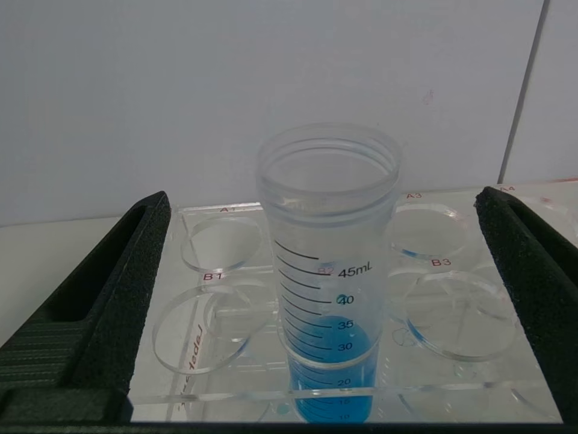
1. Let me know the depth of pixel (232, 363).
About 21.2 centimeters.
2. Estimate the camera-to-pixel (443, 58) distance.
About 23.6 centimeters.
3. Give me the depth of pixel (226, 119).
About 26.5 centimeters.
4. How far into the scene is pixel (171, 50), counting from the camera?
About 23.6 centimeters.
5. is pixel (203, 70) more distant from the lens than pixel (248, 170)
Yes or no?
No.
